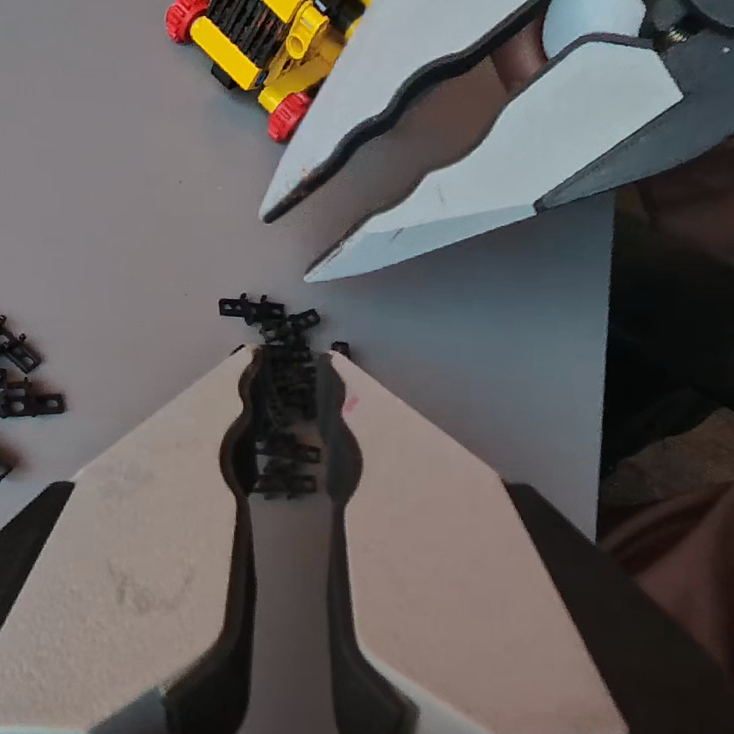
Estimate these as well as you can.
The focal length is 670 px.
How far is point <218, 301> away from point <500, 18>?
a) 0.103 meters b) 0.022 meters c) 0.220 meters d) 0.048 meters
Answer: a) 0.103 meters
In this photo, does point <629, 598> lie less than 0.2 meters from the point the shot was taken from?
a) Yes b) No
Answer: a) Yes
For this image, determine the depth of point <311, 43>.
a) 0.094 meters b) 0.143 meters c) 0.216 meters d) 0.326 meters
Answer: c) 0.216 meters
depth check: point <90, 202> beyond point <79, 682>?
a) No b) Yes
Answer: b) Yes
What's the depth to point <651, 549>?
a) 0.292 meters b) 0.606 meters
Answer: a) 0.292 meters
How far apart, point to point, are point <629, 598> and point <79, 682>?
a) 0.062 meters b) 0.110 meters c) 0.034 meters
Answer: a) 0.062 meters
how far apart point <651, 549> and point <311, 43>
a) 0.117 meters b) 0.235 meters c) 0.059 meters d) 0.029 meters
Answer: b) 0.235 meters
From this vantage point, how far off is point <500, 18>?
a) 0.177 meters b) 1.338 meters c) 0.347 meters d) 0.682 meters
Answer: a) 0.177 meters
